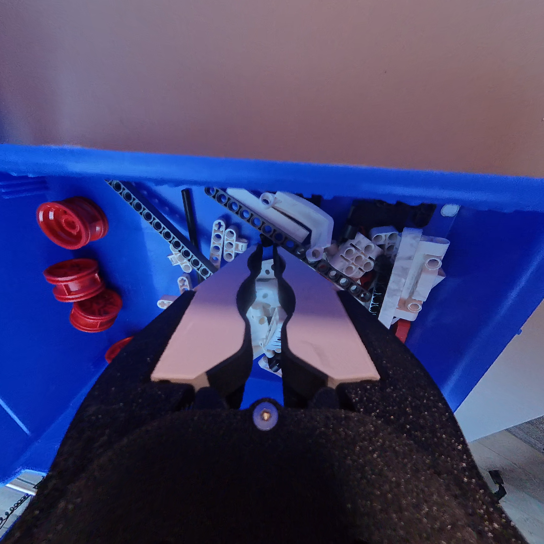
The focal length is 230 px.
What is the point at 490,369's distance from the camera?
18.4 centimetres

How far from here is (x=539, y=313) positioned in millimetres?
154

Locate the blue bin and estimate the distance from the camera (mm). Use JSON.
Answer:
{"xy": [265, 173], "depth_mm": 39}

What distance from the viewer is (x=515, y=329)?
10.6 centimetres

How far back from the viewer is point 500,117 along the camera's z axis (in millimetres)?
109

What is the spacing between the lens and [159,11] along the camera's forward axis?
0.349 feet

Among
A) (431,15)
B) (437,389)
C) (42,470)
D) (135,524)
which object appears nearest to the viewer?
(135,524)

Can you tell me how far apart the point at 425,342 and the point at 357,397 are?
4.65 inches

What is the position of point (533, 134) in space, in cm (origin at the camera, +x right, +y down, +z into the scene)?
(12.6, -6.6, 11.0)

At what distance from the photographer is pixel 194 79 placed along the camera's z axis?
0.117 metres

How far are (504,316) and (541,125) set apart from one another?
0.303ft

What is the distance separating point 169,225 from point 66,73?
9.3 cm

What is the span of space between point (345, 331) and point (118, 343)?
8.43 inches

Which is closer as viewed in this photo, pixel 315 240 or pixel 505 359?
pixel 315 240

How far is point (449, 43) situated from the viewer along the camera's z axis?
99 millimetres

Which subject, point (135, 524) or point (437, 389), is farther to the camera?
point (437, 389)

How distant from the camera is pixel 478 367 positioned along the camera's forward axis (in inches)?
4.71

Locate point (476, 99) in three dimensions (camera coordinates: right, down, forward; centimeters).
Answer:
(9.6, -8.1, 10.7)
